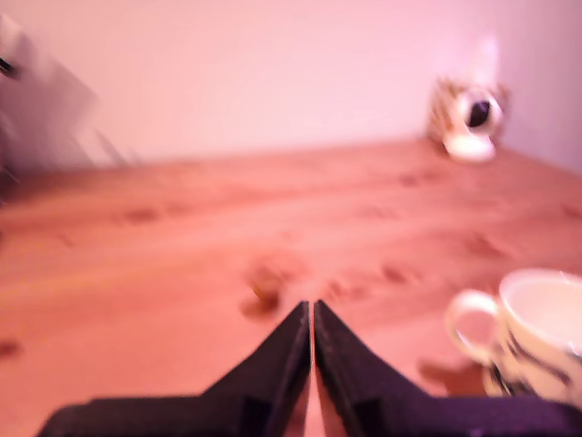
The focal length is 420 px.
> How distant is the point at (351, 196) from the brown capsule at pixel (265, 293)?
I get 26.9 cm.
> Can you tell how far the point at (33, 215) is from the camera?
Around 54.4 cm.
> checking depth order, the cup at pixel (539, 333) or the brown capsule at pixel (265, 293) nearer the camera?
It's the cup.
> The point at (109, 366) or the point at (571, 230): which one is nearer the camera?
Pretty sure it's the point at (109, 366).
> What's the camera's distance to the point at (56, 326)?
Approximately 36.5 cm.
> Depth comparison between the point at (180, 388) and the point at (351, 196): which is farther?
I'd go with the point at (351, 196).
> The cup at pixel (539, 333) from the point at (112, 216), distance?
approx 48.3 cm
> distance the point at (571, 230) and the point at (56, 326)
59.4 cm or so.
